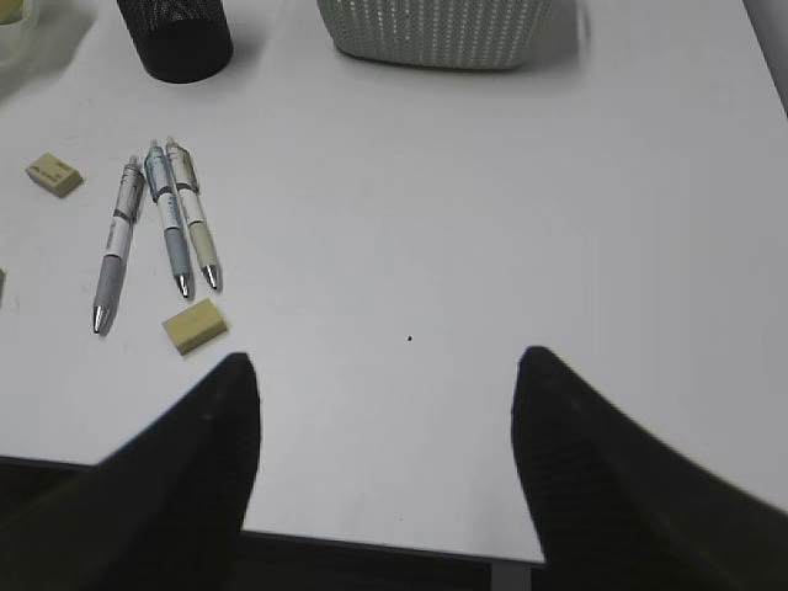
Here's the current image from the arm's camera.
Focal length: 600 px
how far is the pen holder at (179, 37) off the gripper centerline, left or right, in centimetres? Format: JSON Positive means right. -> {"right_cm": -14.8}
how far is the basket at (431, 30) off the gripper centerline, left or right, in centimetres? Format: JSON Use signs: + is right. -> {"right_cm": 3.8}
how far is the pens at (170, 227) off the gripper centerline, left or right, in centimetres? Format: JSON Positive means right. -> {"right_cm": -13.6}
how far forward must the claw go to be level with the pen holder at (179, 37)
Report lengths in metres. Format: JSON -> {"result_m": 0.385}
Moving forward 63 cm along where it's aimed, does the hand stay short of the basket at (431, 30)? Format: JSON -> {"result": false}
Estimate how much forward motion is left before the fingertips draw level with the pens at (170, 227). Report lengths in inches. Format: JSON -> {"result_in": 10.7}
